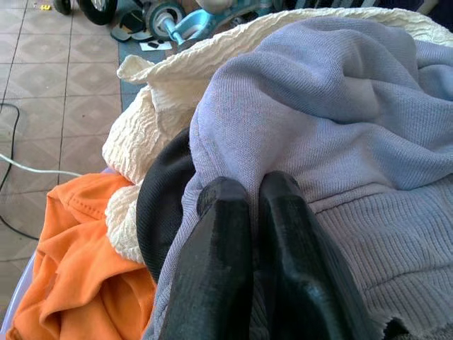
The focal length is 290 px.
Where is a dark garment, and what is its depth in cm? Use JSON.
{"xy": [159, 206], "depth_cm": 10.7}
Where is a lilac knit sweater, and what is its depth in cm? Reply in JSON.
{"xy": [333, 92], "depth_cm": 11.1}
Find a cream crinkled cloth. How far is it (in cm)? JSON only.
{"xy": [180, 77], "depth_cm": 13.8}
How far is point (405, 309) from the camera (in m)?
0.080
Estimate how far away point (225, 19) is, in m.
1.110
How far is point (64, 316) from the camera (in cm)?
12.7
